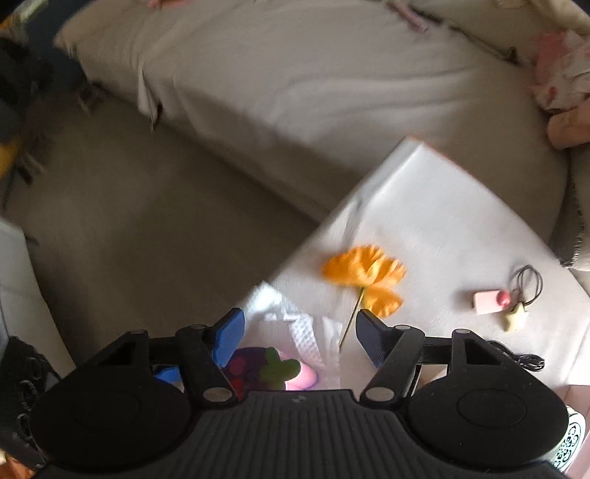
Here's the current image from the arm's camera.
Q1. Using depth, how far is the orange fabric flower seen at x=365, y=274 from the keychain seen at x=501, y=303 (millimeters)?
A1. 159 millimeters.

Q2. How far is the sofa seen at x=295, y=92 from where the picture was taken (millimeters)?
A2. 445 millimeters.

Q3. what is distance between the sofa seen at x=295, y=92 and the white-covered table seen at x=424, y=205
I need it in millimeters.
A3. 324 millimeters.

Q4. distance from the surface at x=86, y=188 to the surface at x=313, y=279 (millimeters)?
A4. 1386 millimeters.

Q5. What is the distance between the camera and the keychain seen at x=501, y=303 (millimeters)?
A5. 228 millimeters.

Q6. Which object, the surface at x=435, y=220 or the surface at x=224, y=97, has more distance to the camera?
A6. The surface at x=224, y=97.

